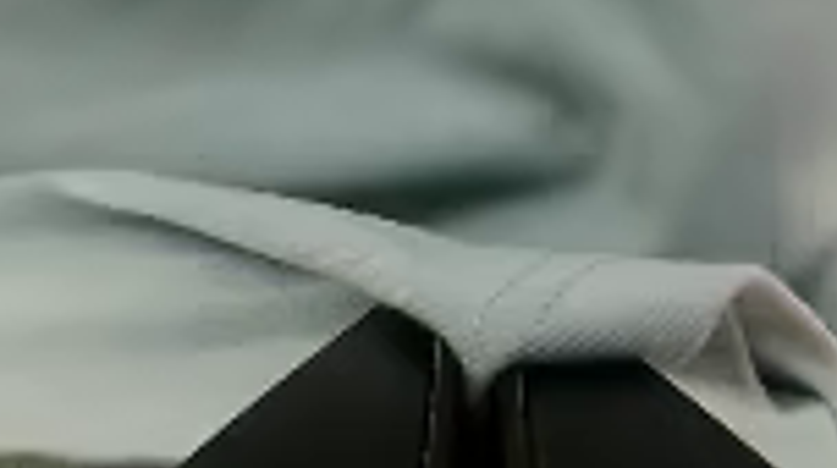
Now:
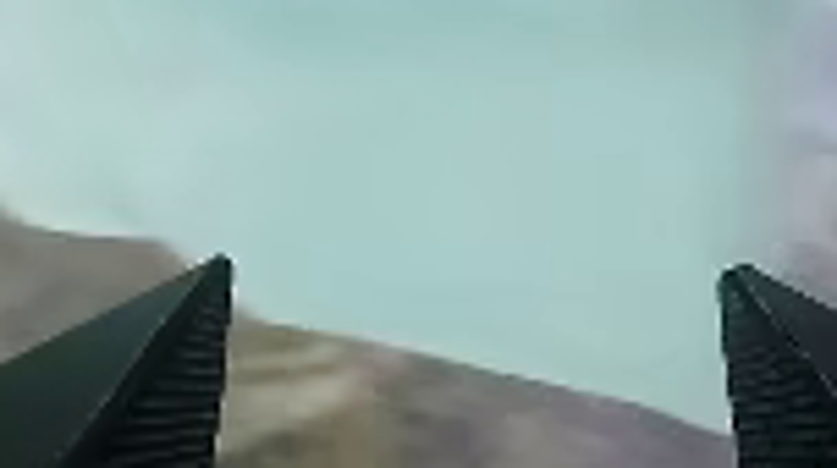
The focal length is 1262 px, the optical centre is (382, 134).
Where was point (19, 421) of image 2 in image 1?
on the gripper
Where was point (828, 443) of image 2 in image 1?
on the gripper
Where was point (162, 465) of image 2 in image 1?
on the gripper
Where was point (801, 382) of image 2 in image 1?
on the gripper
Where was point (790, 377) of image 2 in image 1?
on the gripper
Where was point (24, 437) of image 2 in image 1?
on the gripper
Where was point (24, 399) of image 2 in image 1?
on the gripper
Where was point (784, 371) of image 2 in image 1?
on the gripper
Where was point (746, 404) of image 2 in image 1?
on the gripper
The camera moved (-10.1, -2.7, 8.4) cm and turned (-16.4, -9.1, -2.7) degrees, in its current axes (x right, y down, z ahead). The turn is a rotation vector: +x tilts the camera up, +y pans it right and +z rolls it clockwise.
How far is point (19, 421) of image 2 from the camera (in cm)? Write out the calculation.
Match in image 1: it moves with the camera, so can't triangulate
Depth by eye ≈ 12.2 cm
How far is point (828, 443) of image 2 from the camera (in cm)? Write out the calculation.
Match in image 1: it moves with the camera, so can't triangulate
Depth by eye ≈ 13.3 cm
